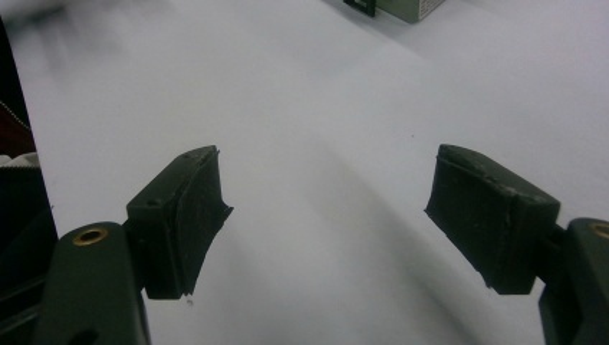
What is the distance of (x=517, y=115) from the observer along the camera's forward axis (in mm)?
146

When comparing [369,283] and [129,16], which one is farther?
[129,16]

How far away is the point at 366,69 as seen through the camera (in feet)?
0.605

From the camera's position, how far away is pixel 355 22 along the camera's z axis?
206mm

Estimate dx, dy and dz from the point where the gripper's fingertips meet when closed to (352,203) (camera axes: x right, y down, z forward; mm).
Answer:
(14, 8, 35)

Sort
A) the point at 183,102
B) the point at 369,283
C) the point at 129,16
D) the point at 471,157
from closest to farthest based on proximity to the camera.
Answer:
the point at 471,157 → the point at 369,283 → the point at 183,102 → the point at 129,16

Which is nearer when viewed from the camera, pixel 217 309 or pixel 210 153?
pixel 210 153

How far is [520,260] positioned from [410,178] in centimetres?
7.6

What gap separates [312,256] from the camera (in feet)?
0.462

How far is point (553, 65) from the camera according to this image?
0.154 meters

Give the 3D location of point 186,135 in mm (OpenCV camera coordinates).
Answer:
(-75, -23, 199)

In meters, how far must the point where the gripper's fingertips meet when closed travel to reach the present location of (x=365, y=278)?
0.045

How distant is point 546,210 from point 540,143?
0.089 metres

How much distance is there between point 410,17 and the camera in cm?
19.0

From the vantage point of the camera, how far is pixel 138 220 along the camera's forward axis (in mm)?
68

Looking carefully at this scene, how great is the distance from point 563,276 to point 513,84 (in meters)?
0.123

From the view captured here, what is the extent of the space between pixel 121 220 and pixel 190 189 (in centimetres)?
13.1

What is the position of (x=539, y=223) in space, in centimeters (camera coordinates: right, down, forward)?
(5.2, 1.1, 6.9)

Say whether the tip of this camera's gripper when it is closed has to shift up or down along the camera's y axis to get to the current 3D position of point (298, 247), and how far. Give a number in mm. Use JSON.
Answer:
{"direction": "down", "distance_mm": 28}

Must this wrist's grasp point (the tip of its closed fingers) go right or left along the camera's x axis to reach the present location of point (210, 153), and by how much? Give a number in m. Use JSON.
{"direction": "left", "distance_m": 0.037}

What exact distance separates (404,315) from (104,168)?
0.654ft

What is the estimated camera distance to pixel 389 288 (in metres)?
0.126

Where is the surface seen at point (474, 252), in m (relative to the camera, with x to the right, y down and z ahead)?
(0.045, 0.021, 0.082)

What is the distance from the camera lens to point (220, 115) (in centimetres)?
19.9

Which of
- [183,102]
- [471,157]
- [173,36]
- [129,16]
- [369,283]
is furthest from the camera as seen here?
[129,16]

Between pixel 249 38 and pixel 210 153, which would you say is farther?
pixel 249 38
